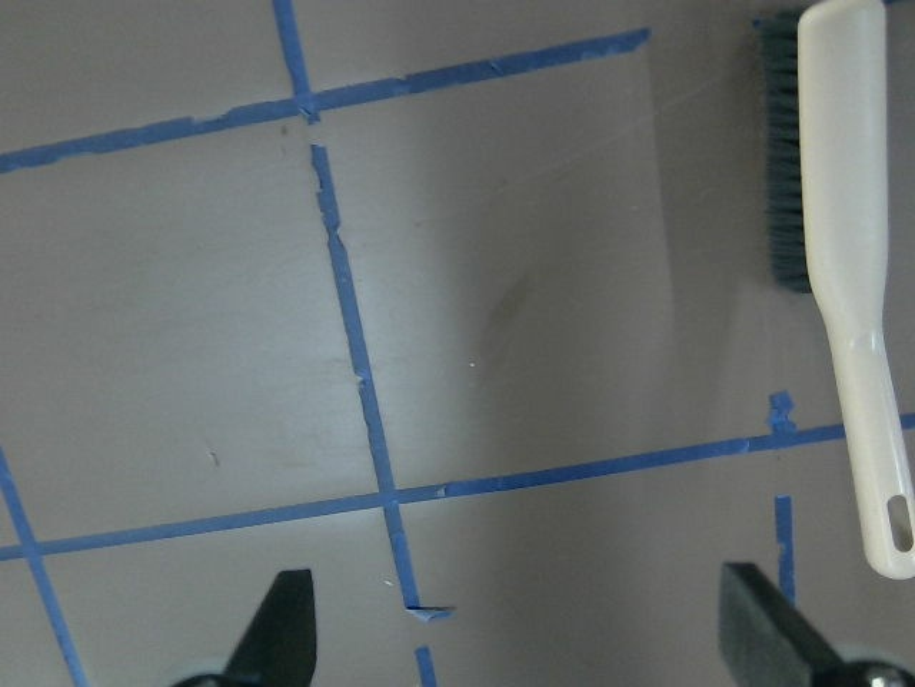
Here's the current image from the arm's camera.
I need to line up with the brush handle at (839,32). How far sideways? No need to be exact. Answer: 15 centimetres to the right
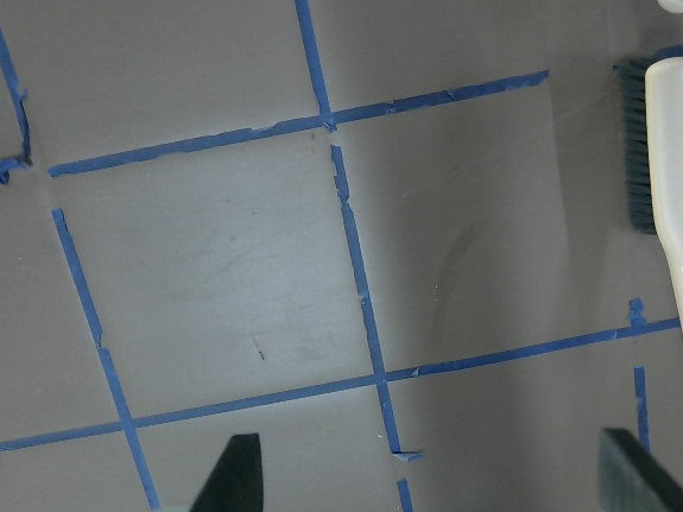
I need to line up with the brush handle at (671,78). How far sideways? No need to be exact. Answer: 20 centimetres to the right
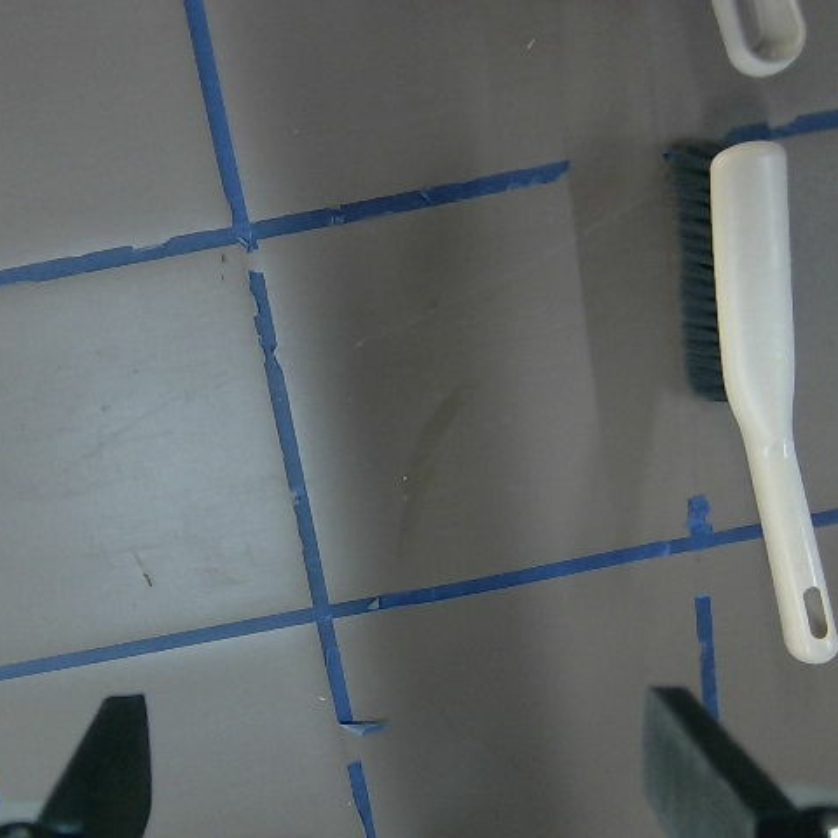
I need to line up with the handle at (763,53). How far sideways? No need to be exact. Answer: 22 centimetres to the right
